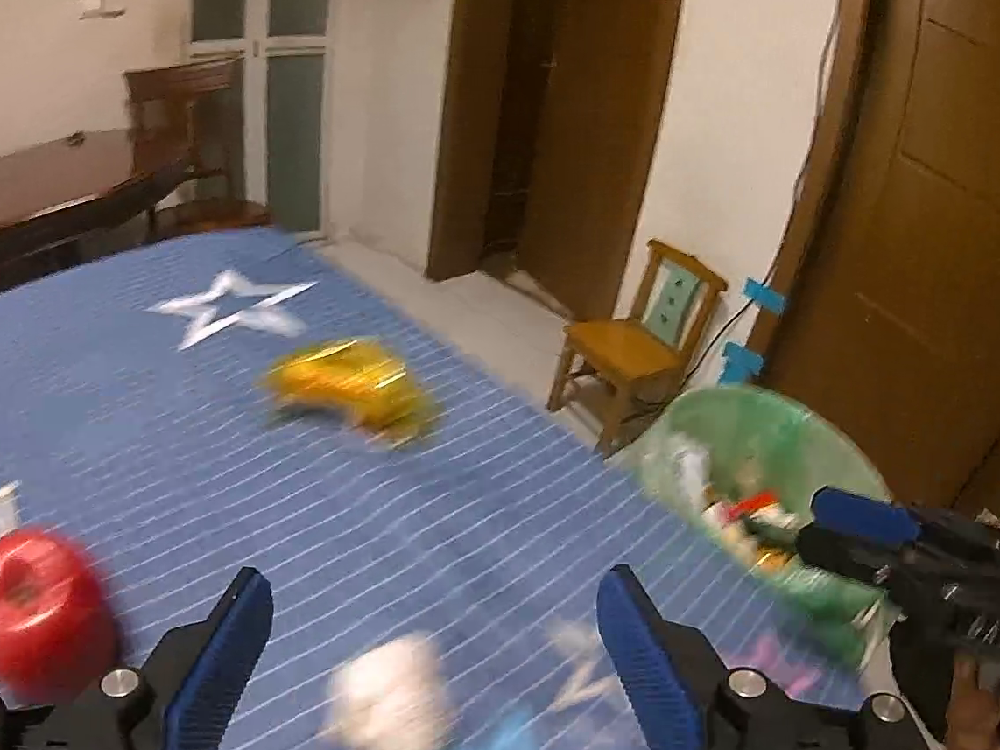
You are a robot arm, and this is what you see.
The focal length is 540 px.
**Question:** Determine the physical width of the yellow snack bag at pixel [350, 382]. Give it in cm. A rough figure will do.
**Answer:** The yellow snack bag at pixel [350, 382]: about 6 centimetres.

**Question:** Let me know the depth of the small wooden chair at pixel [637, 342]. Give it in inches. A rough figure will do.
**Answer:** Somewhere near 54 inches.

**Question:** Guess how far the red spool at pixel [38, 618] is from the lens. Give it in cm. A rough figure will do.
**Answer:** Roughly 16 centimetres.

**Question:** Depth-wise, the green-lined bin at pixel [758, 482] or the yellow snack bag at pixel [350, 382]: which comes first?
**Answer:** The yellow snack bag is closer.

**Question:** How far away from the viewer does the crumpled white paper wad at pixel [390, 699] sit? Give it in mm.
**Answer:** Maybe 182 millimetres.

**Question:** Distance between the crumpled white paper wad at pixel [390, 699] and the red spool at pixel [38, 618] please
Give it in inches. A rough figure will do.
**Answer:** 6 inches or so.

